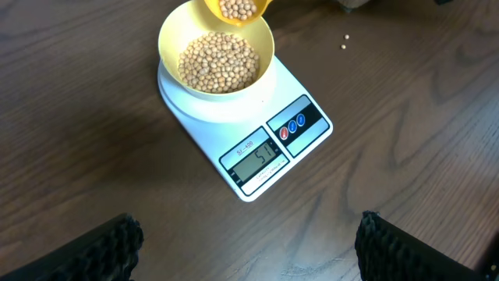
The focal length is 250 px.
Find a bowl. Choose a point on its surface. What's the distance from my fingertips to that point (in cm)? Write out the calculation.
Where the fingertips would meet: pixel (249, 231), depth ≈ 9.5 cm
Bowl: pixel (191, 20), depth ≈ 28.2 cm
Ahead = object depth − fingertip depth = 28.2 − 9.5 = 18.7 cm
Right of the fingertips ≈ -6.7 cm
Down from the fingertips ≈ -16.9 cm
Total distance = √(ahead² + right² + down²) = √(18.7² + (-6.7)² + (-16.9)²) = 26.1 cm
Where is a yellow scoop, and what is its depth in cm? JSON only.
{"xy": [253, 19], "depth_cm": 24.8}
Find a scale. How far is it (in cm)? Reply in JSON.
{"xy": [257, 132], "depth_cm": 30.2}
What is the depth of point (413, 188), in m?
0.328
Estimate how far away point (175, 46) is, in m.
0.280
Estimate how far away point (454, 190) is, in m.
0.334
